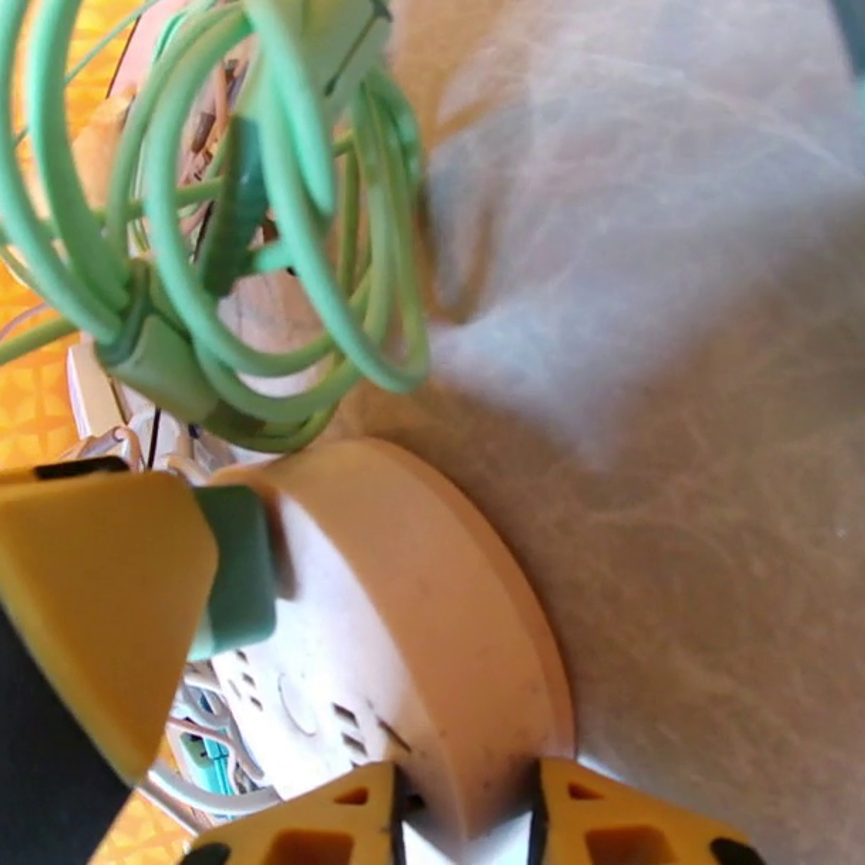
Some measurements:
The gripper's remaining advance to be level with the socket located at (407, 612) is 7 millimeters.
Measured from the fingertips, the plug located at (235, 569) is 51 millimeters away.
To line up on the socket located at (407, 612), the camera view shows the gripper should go up.
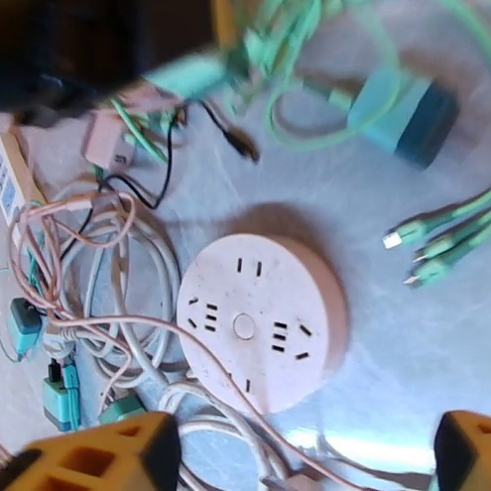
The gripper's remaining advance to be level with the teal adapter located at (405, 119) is 131 millimeters.
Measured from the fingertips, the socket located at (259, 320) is 131 millimeters away.
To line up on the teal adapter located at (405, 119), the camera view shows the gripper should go up.
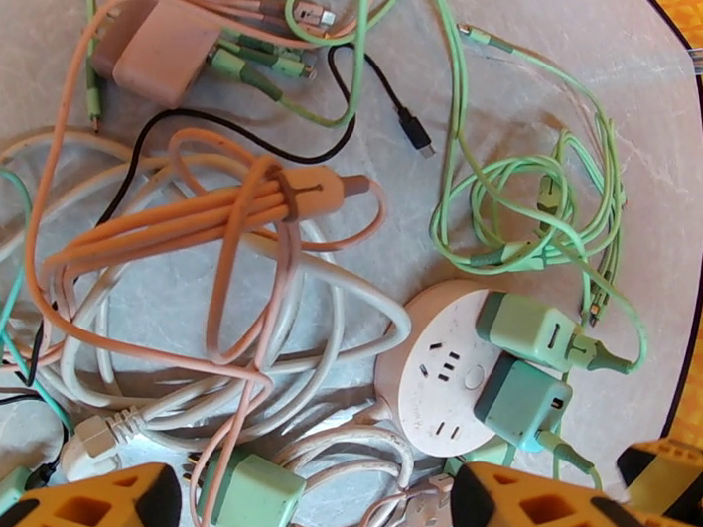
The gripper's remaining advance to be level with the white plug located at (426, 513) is 71 millimeters.
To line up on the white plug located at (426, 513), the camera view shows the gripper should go down.
